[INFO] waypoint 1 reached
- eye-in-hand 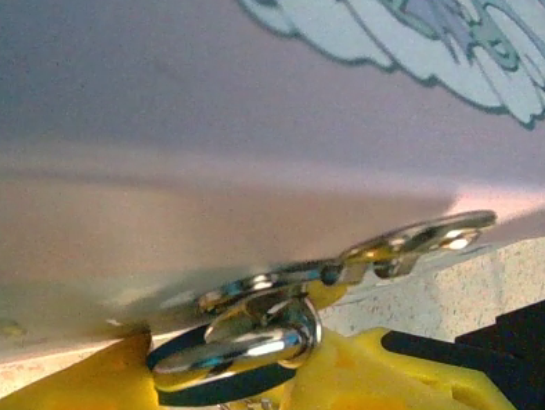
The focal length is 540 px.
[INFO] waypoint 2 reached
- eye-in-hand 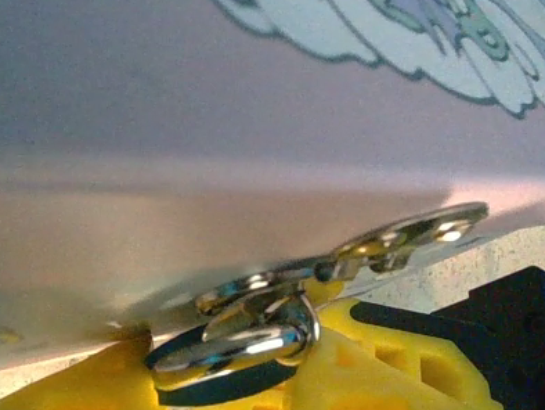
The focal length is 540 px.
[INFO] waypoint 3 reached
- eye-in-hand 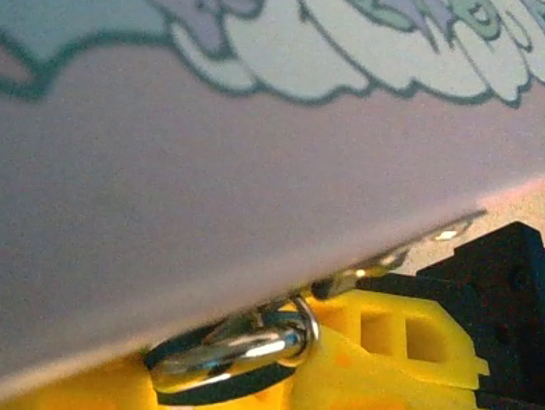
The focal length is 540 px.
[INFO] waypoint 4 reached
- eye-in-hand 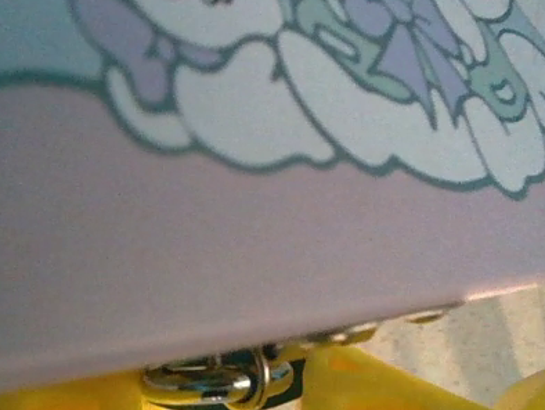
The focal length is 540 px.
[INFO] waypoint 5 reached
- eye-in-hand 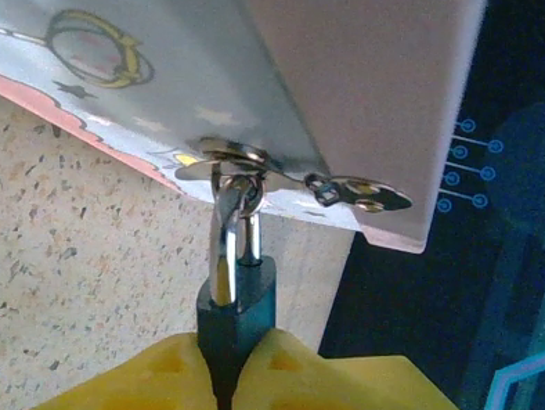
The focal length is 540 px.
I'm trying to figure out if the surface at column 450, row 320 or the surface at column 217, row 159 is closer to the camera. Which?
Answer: The surface at column 217, row 159.
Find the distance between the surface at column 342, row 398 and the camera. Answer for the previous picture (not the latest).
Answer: 7.3 centimetres.
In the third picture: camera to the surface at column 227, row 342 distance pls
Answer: 7.6 centimetres.
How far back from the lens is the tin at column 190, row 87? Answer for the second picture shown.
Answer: 4.2 centimetres.
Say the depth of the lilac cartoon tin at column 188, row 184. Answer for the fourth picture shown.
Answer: 3.6 centimetres.
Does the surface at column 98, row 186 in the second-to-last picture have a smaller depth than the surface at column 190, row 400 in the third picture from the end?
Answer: Yes.
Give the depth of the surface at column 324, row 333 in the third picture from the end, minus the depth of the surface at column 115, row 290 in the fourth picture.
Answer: 5.8 centimetres.
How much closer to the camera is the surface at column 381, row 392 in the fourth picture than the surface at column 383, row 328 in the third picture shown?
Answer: 5.7 centimetres.
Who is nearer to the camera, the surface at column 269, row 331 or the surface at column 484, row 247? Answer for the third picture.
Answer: The surface at column 269, row 331.
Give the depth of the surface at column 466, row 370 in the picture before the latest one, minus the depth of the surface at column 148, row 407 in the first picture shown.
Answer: 26.5 centimetres.
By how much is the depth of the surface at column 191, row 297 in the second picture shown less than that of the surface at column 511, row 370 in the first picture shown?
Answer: 7.2 centimetres.
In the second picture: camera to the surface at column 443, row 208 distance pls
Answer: 7.1 centimetres.
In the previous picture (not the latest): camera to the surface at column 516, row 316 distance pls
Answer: 40.7 centimetres.
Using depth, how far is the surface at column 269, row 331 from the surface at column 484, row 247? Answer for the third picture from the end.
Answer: 10.9 centimetres.
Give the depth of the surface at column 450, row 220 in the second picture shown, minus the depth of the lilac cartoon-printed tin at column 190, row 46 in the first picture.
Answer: 3.2 centimetres.
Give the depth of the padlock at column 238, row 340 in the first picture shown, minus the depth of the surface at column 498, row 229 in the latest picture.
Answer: -64.0 centimetres.
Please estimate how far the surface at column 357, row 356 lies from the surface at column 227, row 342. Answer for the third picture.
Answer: 2.2 centimetres.
